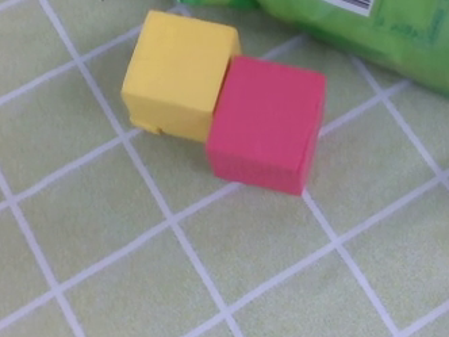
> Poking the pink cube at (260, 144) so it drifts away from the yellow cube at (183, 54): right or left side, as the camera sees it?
left
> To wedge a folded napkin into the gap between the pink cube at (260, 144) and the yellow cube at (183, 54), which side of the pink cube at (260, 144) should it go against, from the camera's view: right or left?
left
